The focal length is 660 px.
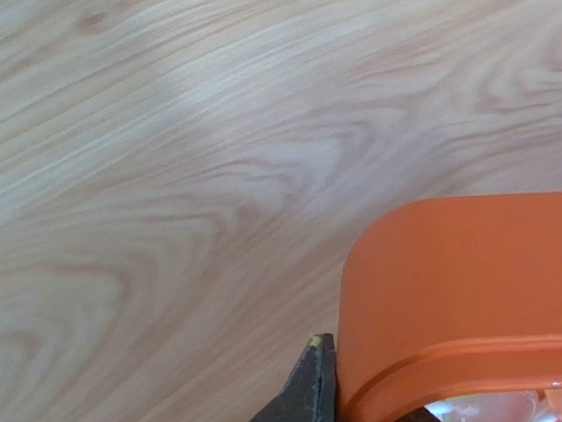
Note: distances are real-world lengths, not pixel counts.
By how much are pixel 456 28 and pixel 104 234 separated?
0.150m

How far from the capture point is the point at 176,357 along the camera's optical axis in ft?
0.718

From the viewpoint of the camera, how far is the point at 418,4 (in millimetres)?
249

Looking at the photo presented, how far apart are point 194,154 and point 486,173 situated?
0.374ft

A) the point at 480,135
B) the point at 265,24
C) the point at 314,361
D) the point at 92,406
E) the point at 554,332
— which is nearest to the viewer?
the point at 554,332

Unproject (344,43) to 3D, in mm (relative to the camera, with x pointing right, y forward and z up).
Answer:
(23, 240, 59)

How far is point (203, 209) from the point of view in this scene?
0.731ft

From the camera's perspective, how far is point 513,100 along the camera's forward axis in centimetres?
26.2

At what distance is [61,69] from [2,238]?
0.174ft

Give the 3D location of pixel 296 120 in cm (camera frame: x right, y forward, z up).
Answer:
(0.6, 23.4, 3.1)

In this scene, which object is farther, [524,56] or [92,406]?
[524,56]

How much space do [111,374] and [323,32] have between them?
0.444 ft

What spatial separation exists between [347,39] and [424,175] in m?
0.057

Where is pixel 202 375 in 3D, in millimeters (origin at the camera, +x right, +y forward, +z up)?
(-26, 221, -55)

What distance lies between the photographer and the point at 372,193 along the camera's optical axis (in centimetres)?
24.2

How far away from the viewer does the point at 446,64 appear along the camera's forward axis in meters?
0.253

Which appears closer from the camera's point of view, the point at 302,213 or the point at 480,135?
the point at 302,213

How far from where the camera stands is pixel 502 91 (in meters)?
0.260

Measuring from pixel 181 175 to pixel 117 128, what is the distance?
0.078ft

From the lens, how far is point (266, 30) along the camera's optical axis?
0.231m

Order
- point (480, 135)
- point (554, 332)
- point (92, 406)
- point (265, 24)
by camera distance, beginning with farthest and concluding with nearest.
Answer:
1. point (480, 135)
2. point (265, 24)
3. point (92, 406)
4. point (554, 332)

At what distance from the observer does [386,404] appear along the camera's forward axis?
0.095 m

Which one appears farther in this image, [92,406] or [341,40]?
[341,40]
